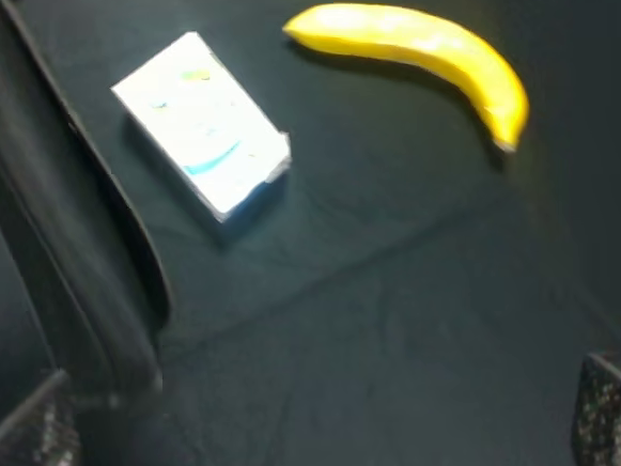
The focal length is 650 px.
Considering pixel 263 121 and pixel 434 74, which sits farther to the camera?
pixel 434 74

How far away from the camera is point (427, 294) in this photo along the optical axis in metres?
0.479

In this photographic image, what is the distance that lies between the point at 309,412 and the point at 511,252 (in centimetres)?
19.3

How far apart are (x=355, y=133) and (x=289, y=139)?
0.169 feet

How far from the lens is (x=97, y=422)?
422 mm

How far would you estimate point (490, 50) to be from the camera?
1.626 feet

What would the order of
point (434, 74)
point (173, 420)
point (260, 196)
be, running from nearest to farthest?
1. point (173, 420)
2. point (260, 196)
3. point (434, 74)

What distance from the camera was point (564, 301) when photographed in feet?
1.633

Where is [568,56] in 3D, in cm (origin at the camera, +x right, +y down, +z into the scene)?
(21.0, -14.5, 53.8)

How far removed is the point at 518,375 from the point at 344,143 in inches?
8.37

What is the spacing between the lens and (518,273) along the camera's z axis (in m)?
0.495

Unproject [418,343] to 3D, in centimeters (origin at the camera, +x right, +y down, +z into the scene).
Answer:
(7.7, 7.9, 47.1)

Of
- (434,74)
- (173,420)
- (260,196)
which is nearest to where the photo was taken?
(173,420)

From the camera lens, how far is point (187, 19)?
1.597 ft

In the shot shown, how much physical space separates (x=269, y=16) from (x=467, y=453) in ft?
1.155

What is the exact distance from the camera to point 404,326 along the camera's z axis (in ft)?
1.546

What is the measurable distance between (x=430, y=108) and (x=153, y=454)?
0.321 metres

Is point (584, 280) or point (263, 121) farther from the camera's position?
point (584, 280)

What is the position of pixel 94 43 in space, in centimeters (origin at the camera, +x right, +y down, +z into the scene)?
(-15.6, -13.7, 47.0)

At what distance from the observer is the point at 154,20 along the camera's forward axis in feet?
1.582

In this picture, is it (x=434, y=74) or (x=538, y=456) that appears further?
(x=434, y=74)

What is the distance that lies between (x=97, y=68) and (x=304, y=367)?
0.846 feet

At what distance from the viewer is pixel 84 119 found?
0.459 m
